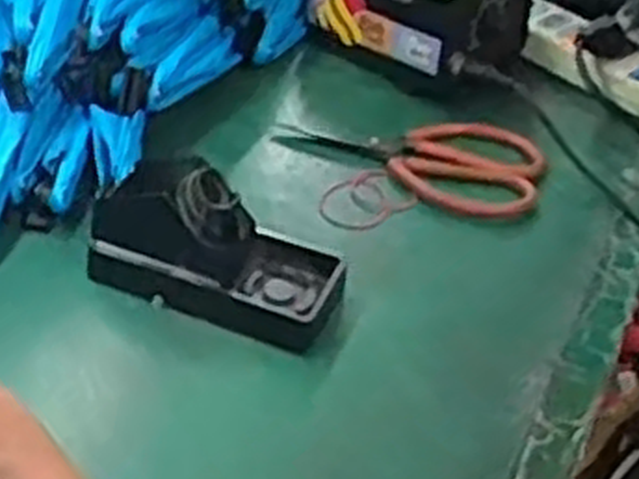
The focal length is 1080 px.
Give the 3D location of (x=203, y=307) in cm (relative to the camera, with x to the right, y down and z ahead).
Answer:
(-7.1, 4.1, 65.3)

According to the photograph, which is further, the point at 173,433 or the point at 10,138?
the point at 10,138

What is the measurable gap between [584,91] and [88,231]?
37.0 centimetres

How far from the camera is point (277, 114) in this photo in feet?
2.661

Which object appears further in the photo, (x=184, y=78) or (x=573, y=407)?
(x=184, y=78)

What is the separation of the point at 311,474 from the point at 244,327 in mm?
108

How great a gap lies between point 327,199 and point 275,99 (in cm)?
11.7

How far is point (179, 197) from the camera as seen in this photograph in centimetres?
63.3

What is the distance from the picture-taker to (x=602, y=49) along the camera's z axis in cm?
79.5

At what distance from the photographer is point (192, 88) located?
0.784 m

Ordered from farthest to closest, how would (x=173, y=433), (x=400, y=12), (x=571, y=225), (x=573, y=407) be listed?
(x=400, y=12) → (x=571, y=225) → (x=573, y=407) → (x=173, y=433)

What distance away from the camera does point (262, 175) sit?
2.487 ft

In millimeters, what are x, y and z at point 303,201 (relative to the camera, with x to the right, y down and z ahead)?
(-11, -26, 747)

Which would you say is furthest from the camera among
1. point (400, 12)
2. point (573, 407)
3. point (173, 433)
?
point (400, 12)

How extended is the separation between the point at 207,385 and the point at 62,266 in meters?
0.135

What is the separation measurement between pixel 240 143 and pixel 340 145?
0.076m

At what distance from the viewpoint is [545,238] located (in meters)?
0.720

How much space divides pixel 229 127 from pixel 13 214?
0.183 meters

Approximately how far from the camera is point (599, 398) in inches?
25.53

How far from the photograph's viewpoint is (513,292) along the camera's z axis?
68.4cm

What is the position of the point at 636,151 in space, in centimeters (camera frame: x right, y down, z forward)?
(21.2, -6.0, 77.1)

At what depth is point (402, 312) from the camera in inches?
26.28

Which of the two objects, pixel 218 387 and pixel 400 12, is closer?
pixel 218 387
